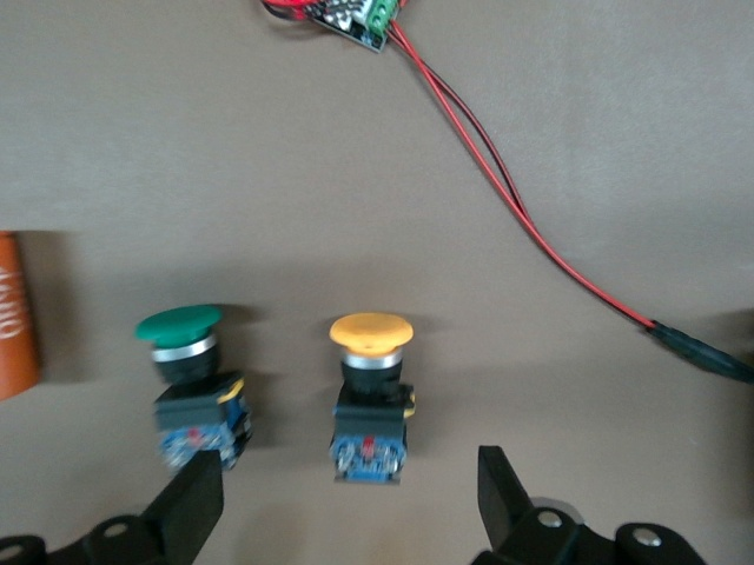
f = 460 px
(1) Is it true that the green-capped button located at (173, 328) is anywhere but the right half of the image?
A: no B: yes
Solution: B
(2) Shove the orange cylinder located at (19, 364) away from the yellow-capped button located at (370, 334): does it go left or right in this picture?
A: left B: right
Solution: A
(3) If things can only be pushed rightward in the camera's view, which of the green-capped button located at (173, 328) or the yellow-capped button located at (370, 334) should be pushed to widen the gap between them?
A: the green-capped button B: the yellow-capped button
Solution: B
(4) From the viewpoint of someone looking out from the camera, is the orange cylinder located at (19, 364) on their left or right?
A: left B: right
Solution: A
